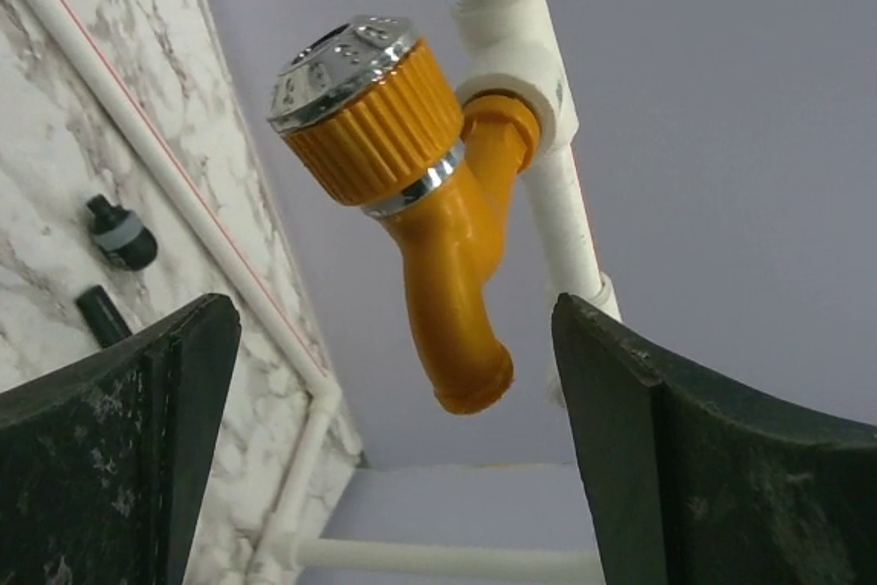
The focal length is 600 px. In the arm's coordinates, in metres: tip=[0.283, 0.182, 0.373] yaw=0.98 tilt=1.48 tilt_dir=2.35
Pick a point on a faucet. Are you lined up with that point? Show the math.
Faucet: at (433, 211)
Going straight down, the gripper lands at: (390, 301)
Offset right in the image ≈ -0.015 m, after correcting for the viewing angle (in raw pixels, the point is right of the landing spot)
Offset up in the image ≈ 0.014 m
Image right, in the arm's axes = (cos(yaw), sin(yaw)) = (cos(0.98), sin(0.98)) = (0.557, 0.830)
Image up, in the arm's axes = (-sin(yaw), cos(yaw)) = (-0.830, 0.557)
Move = offset right × image right + offset up × image up = -0.015 × (0.557, 0.830) + 0.014 × (-0.830, 0.557) = (-0.020, -0.005) m
Goal = tip + move = (0.283, 0.182) + (-0.020, -0.005) = (0.263, 0.177) m
Length of the move = √((-0.020)² + (-0.005)²) = 0.021 m
Lined up (within 0.02 m)? 0.021 ≥ 0.02, so no
